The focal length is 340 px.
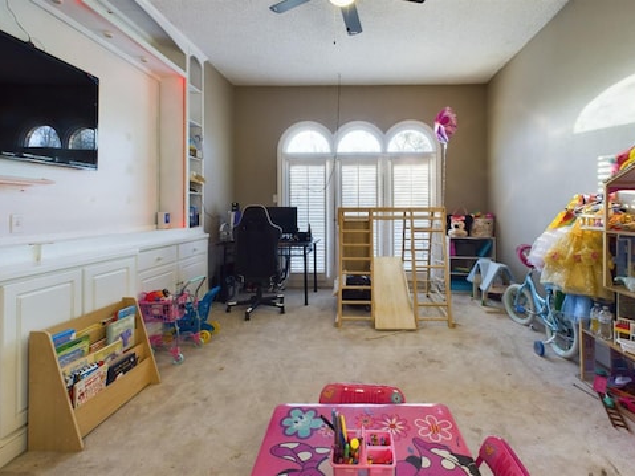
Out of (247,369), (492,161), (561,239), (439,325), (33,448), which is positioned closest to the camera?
(33,448)

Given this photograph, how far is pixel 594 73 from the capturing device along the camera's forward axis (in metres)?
2.51

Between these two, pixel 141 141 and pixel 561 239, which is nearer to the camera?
pixel 561 239

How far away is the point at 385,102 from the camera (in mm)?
5066

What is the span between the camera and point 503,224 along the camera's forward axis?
4.36m

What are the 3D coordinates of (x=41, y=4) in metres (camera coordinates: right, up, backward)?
(-1.78, 1.53, -2.44)

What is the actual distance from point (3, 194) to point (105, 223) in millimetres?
884

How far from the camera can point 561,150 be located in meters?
2.98

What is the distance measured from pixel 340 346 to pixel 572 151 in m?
2.69

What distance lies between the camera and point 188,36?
382 centimetres

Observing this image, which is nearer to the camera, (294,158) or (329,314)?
(329,314)

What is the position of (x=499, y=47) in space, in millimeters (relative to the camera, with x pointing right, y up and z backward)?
(2113, 2210, -3735)

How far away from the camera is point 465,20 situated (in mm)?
3232

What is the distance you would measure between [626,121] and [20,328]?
3837mm

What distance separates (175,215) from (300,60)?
2.42m

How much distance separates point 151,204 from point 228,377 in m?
2.11

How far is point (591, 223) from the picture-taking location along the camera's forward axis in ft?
6.86

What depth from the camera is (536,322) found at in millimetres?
3240

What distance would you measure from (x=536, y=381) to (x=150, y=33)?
4689 mm

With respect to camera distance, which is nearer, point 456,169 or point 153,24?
point 153,24

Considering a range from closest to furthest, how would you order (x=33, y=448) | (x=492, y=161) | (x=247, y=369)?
(x=33, y=448), (x=247, y=369), (x=492, y=161)

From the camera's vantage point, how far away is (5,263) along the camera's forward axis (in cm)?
206

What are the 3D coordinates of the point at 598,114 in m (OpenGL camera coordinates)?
(2.23, 0.98, -2.47)
